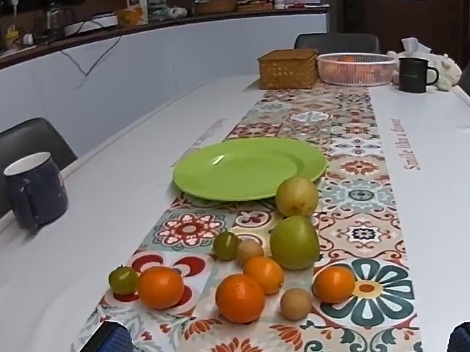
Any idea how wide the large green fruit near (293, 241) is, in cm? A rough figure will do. Around 4 centimetres
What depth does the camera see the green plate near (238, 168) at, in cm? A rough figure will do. Around 58 centimetres
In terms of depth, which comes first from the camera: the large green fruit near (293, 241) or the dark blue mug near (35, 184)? The large green fruit
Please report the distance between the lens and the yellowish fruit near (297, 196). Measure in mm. Around 421 millimetres
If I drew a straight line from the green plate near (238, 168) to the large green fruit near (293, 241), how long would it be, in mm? Around 265 millimetres
